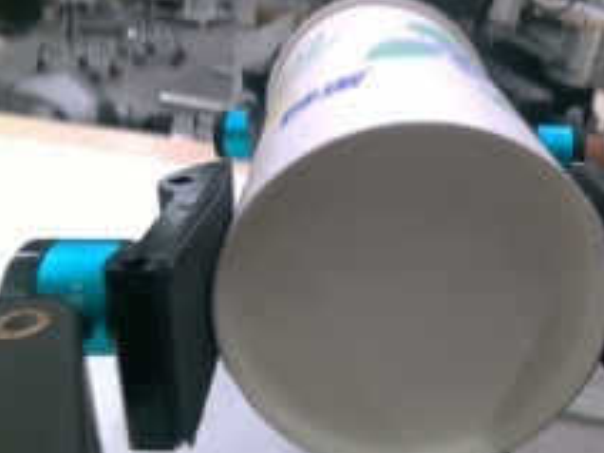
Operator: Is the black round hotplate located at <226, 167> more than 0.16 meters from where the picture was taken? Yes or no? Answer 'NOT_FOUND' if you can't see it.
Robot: NOT_FOUND
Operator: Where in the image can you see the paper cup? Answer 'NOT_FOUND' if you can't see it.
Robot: <411, 246>
